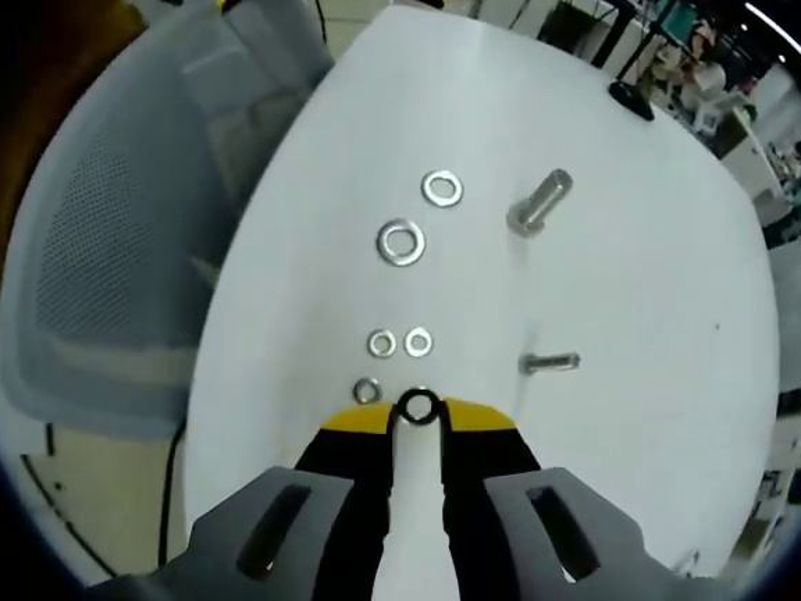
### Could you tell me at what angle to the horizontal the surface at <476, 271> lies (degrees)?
0°

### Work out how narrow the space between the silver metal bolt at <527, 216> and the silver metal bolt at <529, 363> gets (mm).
97 millimeters

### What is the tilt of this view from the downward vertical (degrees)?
14°

